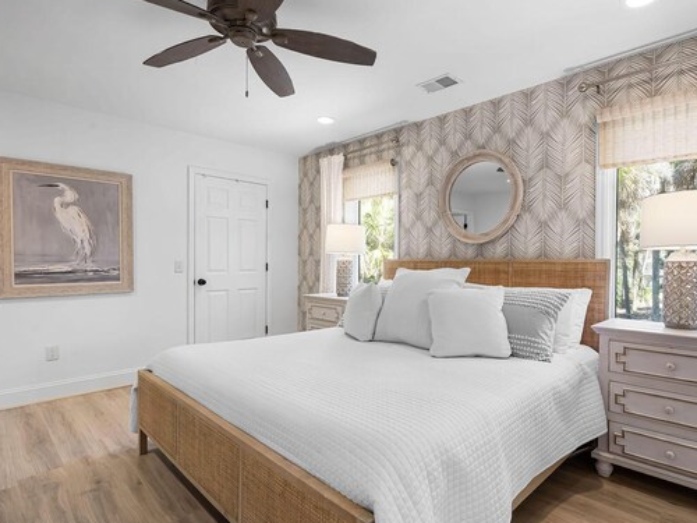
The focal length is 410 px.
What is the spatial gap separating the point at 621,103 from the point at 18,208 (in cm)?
447

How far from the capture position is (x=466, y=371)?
1.83 metres

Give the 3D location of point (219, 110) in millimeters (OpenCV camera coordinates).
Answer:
(-1100, -1303, 3682)

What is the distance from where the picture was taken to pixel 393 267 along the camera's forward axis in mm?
3884

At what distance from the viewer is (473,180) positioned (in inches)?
130

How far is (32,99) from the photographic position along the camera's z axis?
356 centimetres

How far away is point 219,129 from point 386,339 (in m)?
2.88

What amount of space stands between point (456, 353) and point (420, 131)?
7.69 feet

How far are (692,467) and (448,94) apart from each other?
9.02 ft

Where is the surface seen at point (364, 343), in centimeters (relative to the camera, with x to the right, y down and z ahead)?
(11, 51, 253)

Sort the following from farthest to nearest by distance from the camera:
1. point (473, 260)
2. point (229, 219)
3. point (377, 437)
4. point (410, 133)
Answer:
point (229, 219), point (410, 133), point (473, 260), point (377, 437)

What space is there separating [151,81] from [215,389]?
2.40 m

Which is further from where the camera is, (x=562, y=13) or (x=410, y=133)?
(x=410, y=133)

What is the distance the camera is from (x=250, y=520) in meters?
1.54

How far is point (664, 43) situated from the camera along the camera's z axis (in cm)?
226

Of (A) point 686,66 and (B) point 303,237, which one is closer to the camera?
(A) point 686,66

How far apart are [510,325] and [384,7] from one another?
1.78 metres

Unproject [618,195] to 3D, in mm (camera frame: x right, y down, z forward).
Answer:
(1788, -433, 2575)

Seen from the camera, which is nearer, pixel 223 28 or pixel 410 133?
pixel 223 28

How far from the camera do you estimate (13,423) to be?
3152 mm

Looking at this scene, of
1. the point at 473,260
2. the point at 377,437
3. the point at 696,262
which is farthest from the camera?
the point at 473,260

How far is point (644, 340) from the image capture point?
6.43 ft

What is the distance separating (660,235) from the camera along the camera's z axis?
6.49 feet
